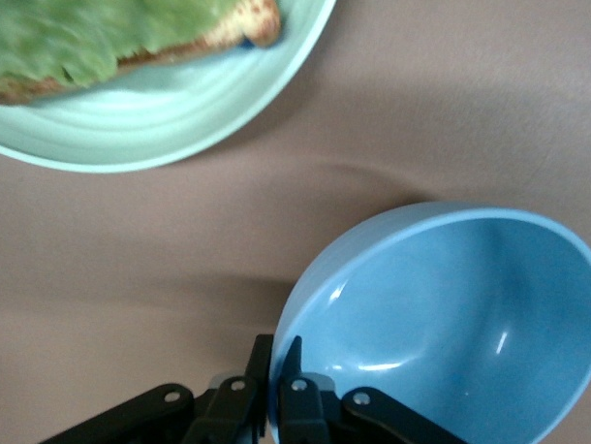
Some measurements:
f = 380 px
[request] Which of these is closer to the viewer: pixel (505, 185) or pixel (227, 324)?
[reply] That would be pixel (505, 185).
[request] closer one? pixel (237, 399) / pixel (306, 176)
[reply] Pixel (237, 399).
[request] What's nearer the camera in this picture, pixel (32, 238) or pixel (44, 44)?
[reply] pixel (44, 44)
